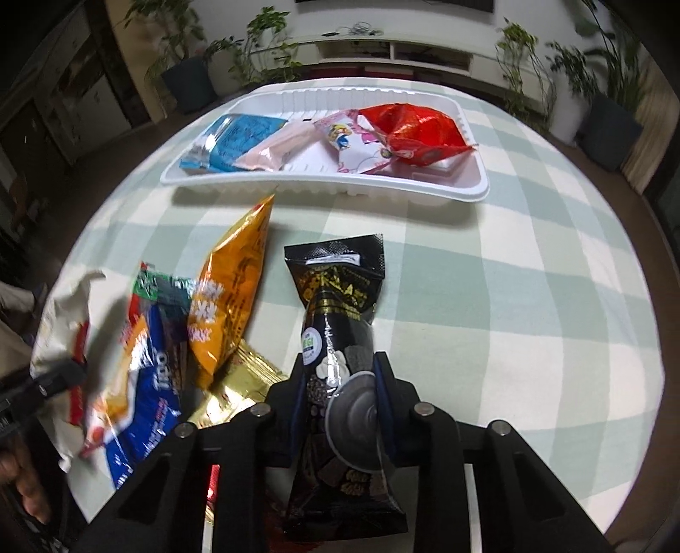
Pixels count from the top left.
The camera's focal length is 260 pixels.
line length the point at (413, 166) to the point at (130, 241) (mm) ... 252
the point at (532, 435) compared to the point at (130, 241), nearer ... point at (532, 435)
camera range to the point at (252, 181) (mm) ... 156
